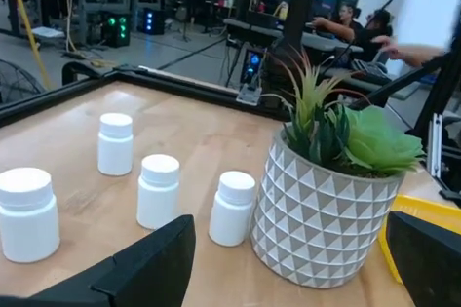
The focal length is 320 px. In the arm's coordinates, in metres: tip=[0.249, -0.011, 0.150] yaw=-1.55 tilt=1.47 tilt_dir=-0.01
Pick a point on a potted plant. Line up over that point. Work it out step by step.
Potted plant: pixel (342, 158)
Going straight down, the gripper lands: below the image
Error right in the image ~ 0.066 m
Error up in the image ~ 0.147 m
Image right, in the arm's axes = (cos(yaw), sin(yaw)) = (cos(-1.55), sin(-1.55)) = (0.021, -1.000)
Image up, in the arm's axes = (-sin(yaw), cos(yaw)) = (1.000, 0.021)
Move = error right * image right + error up * image up = 0.066 * (0.021, -1.000) + 0.147 * (1.000, 0.021) = (0.148, -0.063) m
Goal = tip + move = (0.249, -0.011) + (0.148, -0.063) = (0.397, -0.074) m
Distance to move = sqrt(0.148**2 + (-0.063)**2) = 0.161 m
Already lined up (within 0.02 m)? 0.161 >= 0.02, so no
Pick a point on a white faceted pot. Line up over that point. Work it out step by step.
White faceted pot: pixel (323, 208)
Going straight down, the gripper lands: below the image
Error right in the image ~ 0.061 m
Error up in the image ~ 0.133 m
Image right, in the arm's axes = (cos(yaw), sin(yaw)) = (cos(-1.55), sin(-1.55)) = (0.021, -1.000)
Image up, in the arm's axes = (-sin(yaw), cos(yaw)) = (1.000, 0.021)
Move = error right * image right + error up * image up = 0.061 * (0.021, -1.000) + 0.133 * (1.000, 0.021) = (0.134, -0.058) m
Goal = tip + move = (0.249, -0.011) + (0.134, -0.058) = (0.383, -0.069) m
Distance to move = sqrt(0.134**2 + (-0.058)**2) = 0.146 m
Already lined up (within 0.02 m)? 0.146 >= 0.02, so no
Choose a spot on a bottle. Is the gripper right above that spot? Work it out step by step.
Bottle: pixel (26, 209)
Going straight down, the gripper lands: below the image
Error right in the image ~ -0.165 m
Error up in the image ~ 0.109 m
Image right, in the arm's axes = (cos(yaw), sin(yaw)) = (cos(-1.55), sin(-1.55)) = (0.021, -1.000)
Image up, in the arm's axes = (-sin(yaw), cos(yaw)) = (1.000, 0.021)
Move = error right * image right + error up * image up = -0.165 * (0.021, -1.000) + 0.109 * (1.000, 0.021) = (0.106, 0.167) m
Goal = tip + move = (0.249, -0.011) + (0.106, 0.167) = (0.355, 0.156) m
Distance to move = sqrt(0.106**2 + 0.167**2) = 0.198 m
Lined up (within 0.02 m)? 0.198 >= 0.02, so no
